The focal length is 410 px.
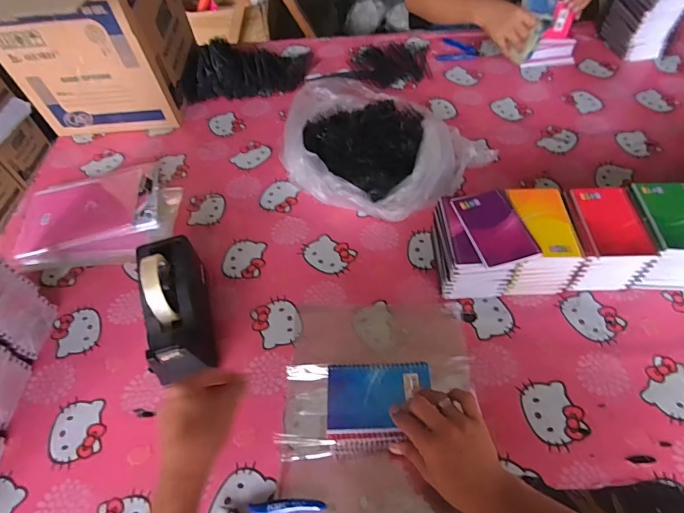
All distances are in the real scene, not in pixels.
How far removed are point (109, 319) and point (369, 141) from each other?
21.38 inches

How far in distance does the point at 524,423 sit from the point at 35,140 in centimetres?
258.2

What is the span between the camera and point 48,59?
84.6cm

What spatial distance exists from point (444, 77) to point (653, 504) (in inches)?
36.42

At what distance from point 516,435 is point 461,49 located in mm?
926

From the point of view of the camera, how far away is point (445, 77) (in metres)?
1.02

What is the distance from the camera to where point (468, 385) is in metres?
0.56

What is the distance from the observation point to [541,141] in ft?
2.85

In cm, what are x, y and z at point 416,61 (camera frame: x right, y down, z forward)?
(19.4, -50.2, 106.3)

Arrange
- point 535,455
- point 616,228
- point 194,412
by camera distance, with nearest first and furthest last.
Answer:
point 194,412 < point 535,455 < point 616,228

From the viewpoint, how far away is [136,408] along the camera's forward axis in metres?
0.59

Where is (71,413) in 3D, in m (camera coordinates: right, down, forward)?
(-0.385, 0.223, 0.602)

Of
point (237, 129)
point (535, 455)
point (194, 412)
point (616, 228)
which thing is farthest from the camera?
point (237, 129)

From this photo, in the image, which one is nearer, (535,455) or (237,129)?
(535,455)

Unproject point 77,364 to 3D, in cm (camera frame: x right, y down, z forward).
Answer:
(-40.5, 16.6, 64.7)

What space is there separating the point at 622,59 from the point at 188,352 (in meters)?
1.18

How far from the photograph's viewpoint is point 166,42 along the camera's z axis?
3.073ft

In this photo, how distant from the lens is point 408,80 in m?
1.03

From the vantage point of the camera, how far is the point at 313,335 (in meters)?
0.64

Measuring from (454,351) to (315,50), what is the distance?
0.91 metres

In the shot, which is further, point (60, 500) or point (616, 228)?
point (616, 228)

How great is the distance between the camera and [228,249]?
29.53 inches

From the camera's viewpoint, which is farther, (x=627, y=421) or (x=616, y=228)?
(x=616, y=228)
